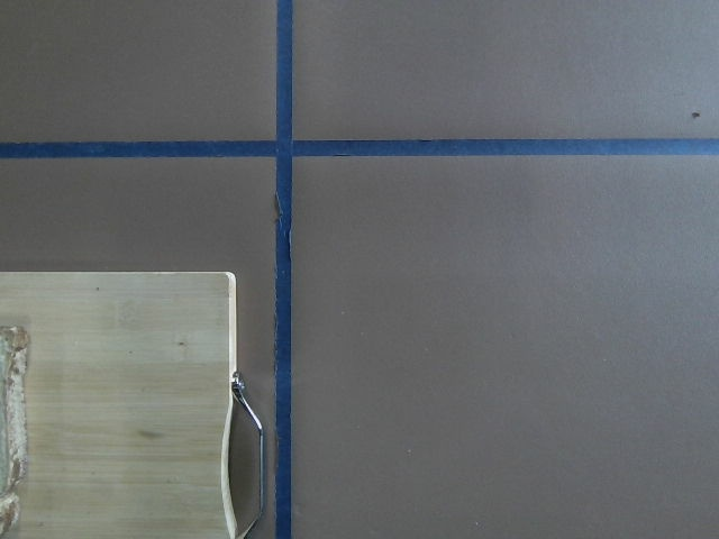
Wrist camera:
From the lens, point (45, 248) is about 33.4 centimeters away.
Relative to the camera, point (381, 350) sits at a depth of 33.2 centimeters.
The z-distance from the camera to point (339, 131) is 33.3 centimeters.
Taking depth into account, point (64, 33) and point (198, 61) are 8.9 centimeters apart.
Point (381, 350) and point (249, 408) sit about 9.1 centimeters from each other.
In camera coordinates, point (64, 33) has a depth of 33.5 centimeters.
